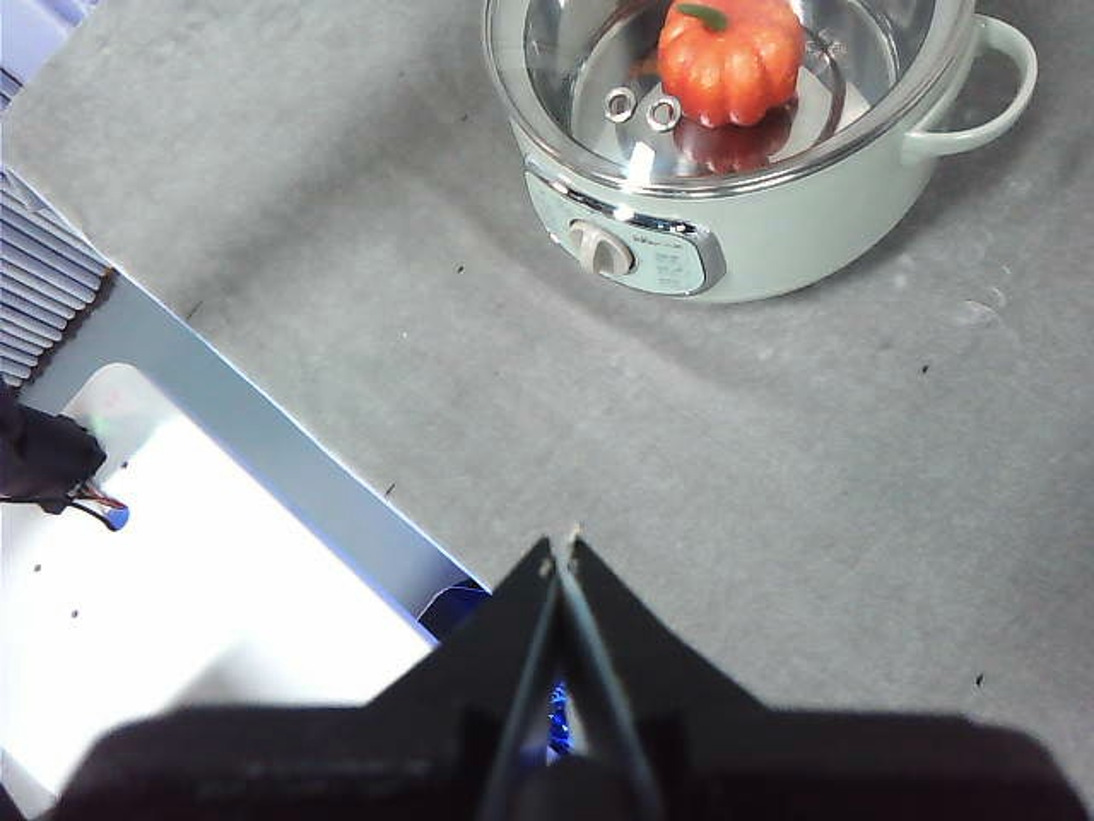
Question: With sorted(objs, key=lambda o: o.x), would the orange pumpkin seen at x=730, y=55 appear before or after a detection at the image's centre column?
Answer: After.

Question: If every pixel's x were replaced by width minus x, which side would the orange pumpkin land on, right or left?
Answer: Left.

